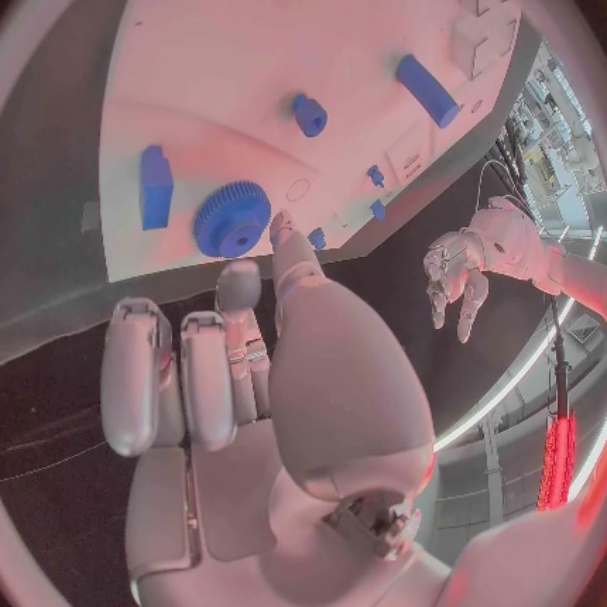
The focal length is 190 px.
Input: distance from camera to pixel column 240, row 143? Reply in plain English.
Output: Looks like 0.086 m.
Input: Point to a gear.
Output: column 232, row 216
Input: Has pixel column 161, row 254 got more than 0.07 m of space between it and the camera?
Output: yes
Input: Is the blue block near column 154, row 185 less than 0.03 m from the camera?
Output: no
